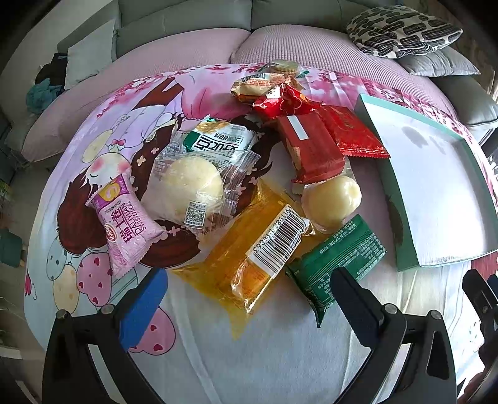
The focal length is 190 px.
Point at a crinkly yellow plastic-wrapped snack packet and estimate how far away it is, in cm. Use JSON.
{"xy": [236, 274], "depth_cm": 10.7}
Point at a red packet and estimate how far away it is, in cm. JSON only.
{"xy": [353, 138], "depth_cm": 15.2}
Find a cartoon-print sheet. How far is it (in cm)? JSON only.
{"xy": [128, 129], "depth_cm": 21.7}
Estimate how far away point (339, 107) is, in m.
0.197
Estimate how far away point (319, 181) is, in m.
0.147
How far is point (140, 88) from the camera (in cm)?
28.3
